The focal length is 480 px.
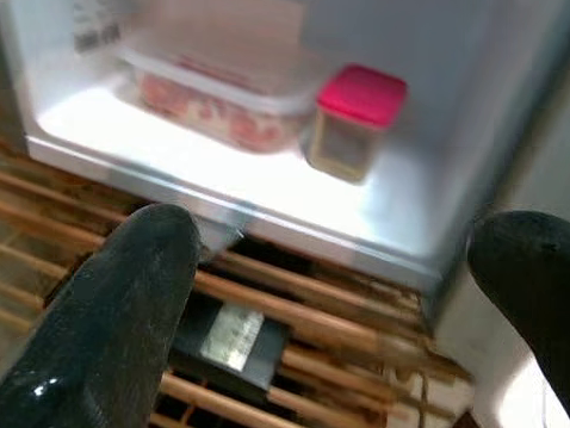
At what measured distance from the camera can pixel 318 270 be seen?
1.296ft

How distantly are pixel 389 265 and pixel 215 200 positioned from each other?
5.65 inches

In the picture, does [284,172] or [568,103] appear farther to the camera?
[284,172]

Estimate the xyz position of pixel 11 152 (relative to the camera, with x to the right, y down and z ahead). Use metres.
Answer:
(-0.249, -0.057, 0.447)

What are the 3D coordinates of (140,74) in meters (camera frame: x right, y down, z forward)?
(-0.130, -0.126, 0.437)

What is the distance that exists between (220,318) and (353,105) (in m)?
0.252

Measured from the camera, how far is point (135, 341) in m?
0.072

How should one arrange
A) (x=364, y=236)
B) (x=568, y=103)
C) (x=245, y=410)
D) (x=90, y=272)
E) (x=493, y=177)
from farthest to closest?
(x=245, y=410)
(x=364, y=236)
(x=493, y=177)
(x=568, y=103)
(x=90, y=272)

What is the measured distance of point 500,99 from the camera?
11.64 inches

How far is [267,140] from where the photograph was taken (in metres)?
0.412

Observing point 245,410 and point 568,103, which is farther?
point 245,410

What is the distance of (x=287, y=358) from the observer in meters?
0.485

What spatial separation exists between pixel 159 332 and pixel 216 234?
1.000ft

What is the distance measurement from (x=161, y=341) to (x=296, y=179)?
32.4 centimetres

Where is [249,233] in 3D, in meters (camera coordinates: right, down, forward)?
(-0.028, 0.015, 0.391)

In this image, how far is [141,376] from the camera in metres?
0.074

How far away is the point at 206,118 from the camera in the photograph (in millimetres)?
427

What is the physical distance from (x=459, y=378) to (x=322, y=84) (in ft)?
0.831

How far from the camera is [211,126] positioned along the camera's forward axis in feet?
1.404

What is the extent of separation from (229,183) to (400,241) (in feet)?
0.465

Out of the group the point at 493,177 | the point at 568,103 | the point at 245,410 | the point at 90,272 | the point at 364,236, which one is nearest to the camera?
the point at 90,272

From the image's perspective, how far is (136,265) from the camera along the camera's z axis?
76mm

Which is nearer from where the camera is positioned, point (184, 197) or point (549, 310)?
point (549, 310)
